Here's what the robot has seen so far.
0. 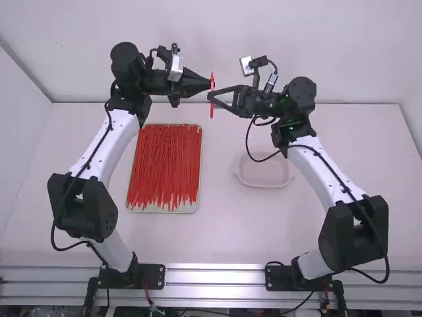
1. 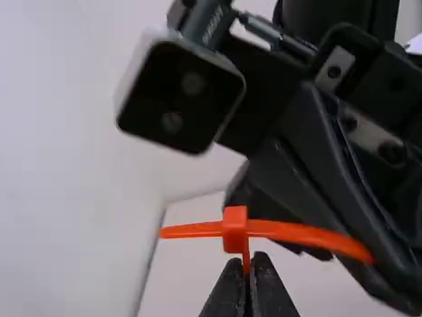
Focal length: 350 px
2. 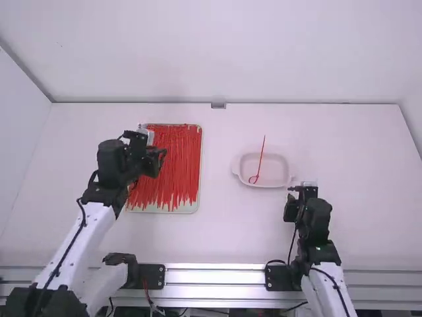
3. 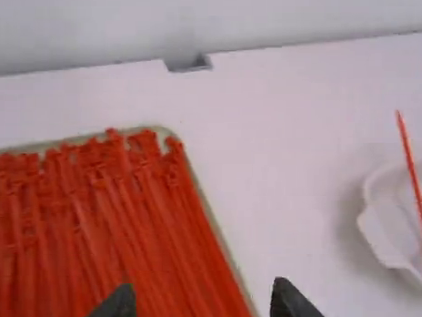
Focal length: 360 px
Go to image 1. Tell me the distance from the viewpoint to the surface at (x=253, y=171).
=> 14.7 centimetres.
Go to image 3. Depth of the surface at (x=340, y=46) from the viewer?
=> 61.2 centimetres.
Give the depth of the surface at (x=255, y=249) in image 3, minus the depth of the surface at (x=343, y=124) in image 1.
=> 22.0 centimetres.
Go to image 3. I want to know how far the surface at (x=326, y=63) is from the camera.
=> 57.1 centimetres.
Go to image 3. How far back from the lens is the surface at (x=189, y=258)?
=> 31.8 centimetres.
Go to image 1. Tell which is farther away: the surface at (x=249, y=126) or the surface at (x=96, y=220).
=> The surface at (x=96, y=220).
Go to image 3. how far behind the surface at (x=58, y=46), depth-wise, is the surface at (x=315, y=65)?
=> 12.5 centimetres.
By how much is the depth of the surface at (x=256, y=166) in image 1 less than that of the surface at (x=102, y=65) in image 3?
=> 31.3 centimetres.
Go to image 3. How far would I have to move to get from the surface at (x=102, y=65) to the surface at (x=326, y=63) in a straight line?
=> 34.3 centimetres.
